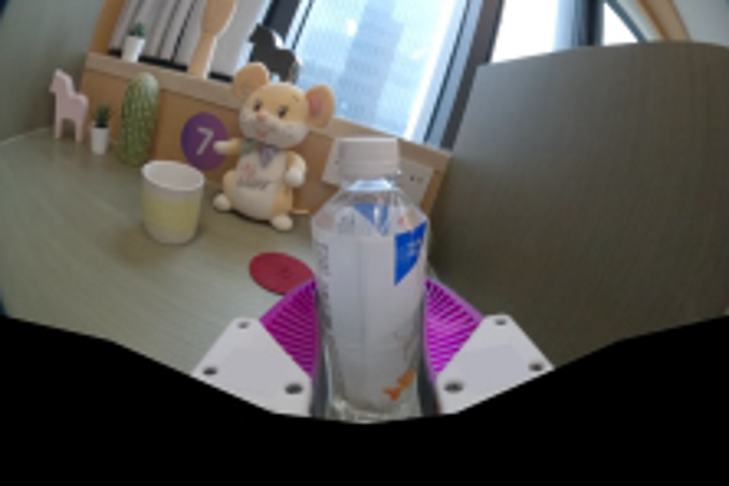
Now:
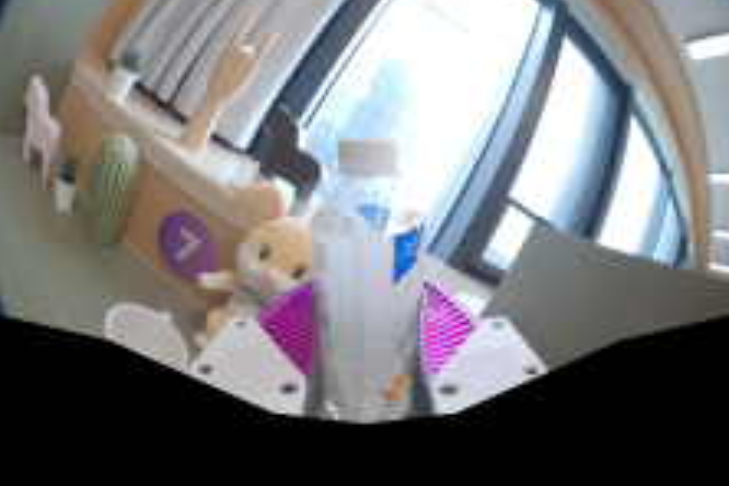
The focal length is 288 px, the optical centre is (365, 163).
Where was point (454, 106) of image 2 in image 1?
[420, 9]
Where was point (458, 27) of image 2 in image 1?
out of view
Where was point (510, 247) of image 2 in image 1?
hidden
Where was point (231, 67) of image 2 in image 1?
[216, 9]
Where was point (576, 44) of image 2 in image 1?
out of view
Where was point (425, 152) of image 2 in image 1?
[401, 53]
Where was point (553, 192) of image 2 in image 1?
hidden
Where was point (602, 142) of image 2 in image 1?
[577, 28]
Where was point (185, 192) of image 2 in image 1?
[198, 98]
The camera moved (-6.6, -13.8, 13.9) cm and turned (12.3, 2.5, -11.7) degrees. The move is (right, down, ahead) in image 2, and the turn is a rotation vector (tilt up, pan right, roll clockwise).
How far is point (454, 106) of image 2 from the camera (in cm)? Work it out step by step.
Match in image 1: (420, 9)
Lens distortion: too large to triangulate
Depth ≈ 112.0 cm
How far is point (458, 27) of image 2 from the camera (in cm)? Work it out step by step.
Match in image 1: out of view, so can't triangulate
Depth ≈ 110.2 cm
